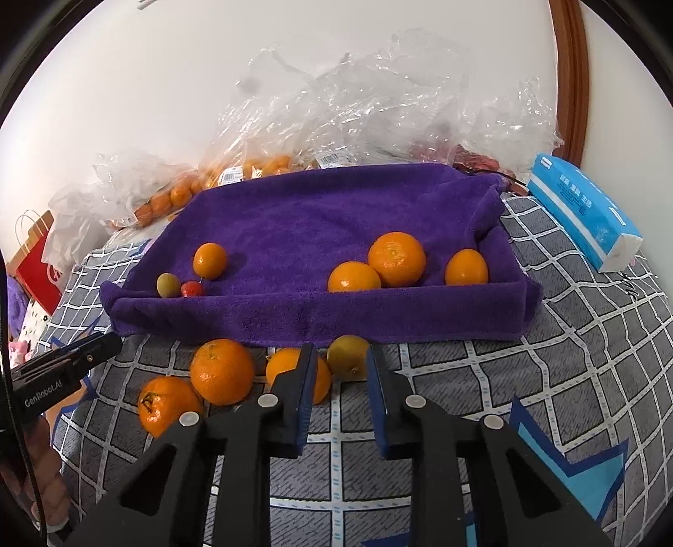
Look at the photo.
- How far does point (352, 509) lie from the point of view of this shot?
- The depth is 92 mm.
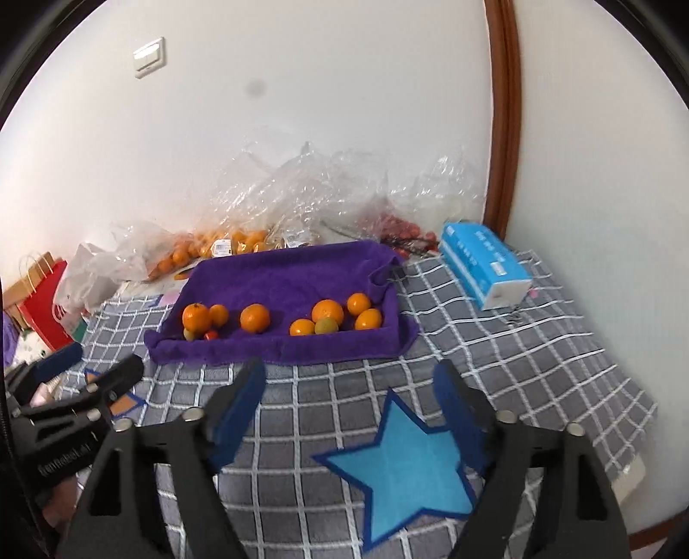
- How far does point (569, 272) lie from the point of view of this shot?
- The depth is 395 mm.
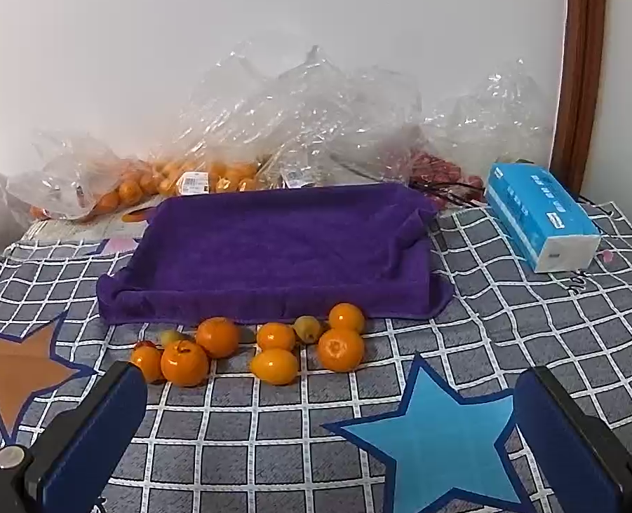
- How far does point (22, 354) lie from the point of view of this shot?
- The depth is 401 mm.
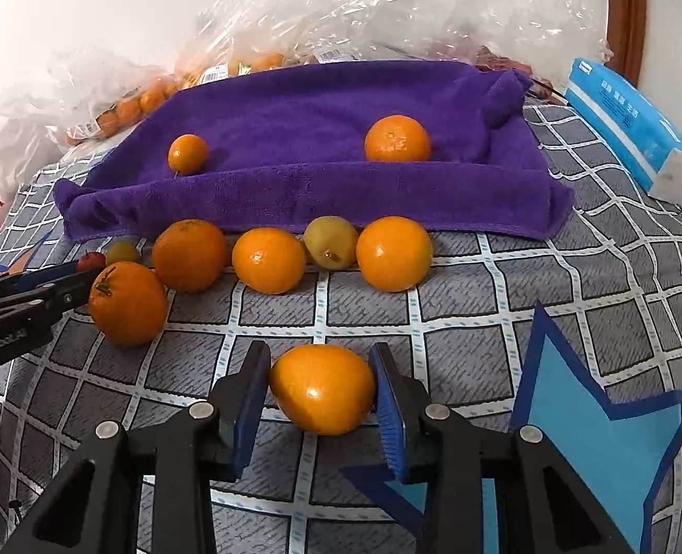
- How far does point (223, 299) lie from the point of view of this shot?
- The depth is 154 mm.
